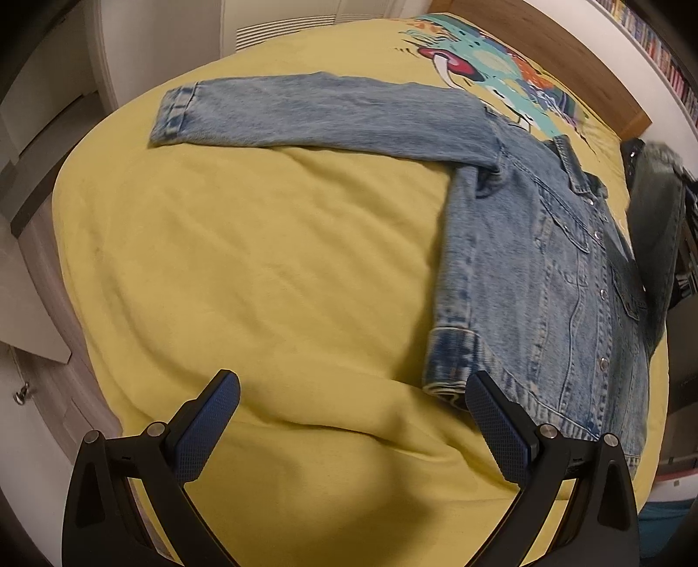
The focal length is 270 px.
Prompt: How distant is point <344, 306> from point <548, 320>?
A) 8.1 centimeters
B) 12.9 centimeters
C) 20.6 centimeters
Response: C

Prompt: Checking: how far is point <548, 320> from my camera right now?
A) 5.9 centimeters
B) 11.3 centimeters
C) 41.5 centimeters
D) 21.6 centimeters
Response: D

Prompt: In the actual world, point <417, 95> is how far from point <185, 263>?
A) 34.3 centimeters
B) 21.5 centimeters
Response: A

